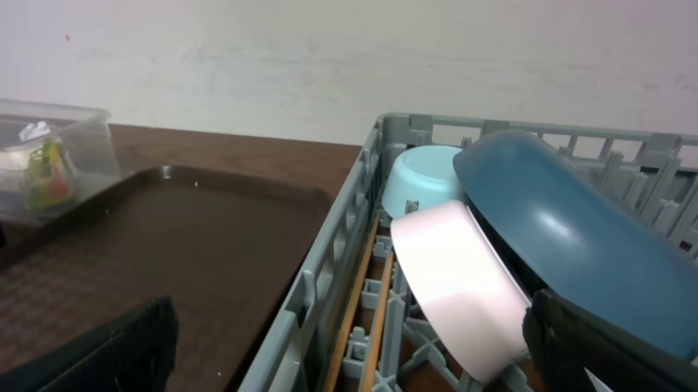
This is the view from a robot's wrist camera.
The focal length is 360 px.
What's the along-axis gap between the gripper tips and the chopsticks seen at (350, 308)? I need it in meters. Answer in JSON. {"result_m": 0.149}
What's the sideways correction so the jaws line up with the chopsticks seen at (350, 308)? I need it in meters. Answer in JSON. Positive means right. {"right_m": 0.003}
